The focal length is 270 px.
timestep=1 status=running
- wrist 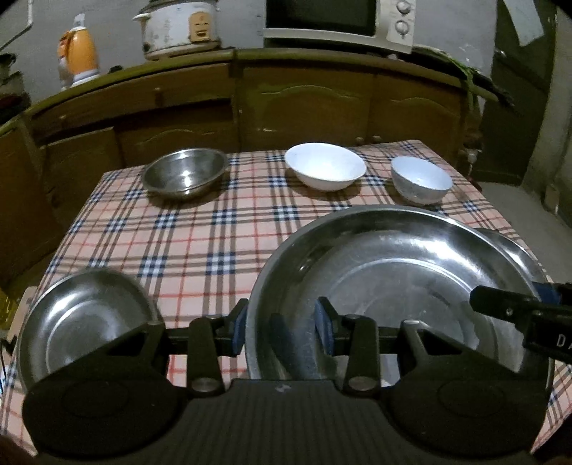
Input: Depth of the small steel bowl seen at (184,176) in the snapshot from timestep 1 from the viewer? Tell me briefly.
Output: 50.8 cm, roughly.
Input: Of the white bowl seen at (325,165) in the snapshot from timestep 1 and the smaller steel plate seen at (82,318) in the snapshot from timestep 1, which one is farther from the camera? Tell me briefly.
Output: The white bowl is more distant.
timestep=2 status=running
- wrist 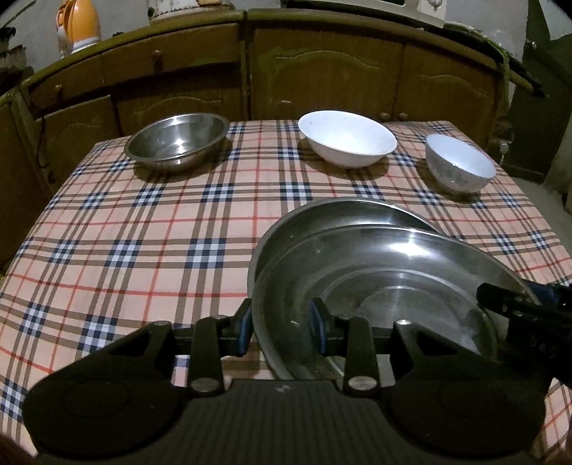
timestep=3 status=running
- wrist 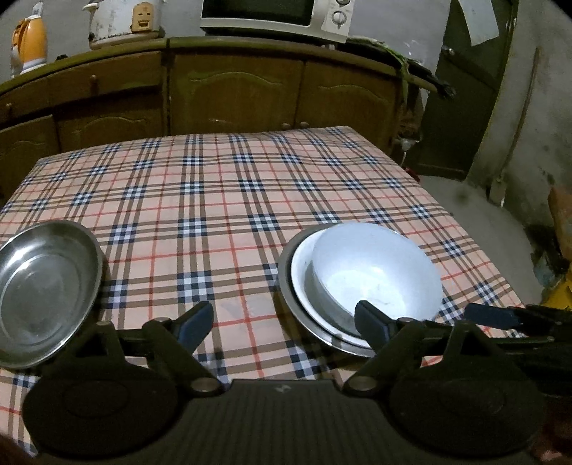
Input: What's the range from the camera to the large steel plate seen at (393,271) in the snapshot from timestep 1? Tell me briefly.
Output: The depth is 19.8 cm.
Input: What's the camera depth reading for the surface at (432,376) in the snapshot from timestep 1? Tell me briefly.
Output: Roughly 5.7 cm from the viewpoint.
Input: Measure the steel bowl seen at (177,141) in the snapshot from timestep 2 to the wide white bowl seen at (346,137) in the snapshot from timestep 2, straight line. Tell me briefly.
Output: Around 29.4 cm, point to point.
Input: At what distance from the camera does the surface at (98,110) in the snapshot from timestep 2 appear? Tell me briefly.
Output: Maybe 56.4 cm.
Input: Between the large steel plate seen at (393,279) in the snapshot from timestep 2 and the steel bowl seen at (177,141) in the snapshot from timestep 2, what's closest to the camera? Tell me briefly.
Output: the large steel plate
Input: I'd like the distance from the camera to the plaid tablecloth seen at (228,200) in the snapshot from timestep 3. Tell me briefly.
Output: 41.1 cm.
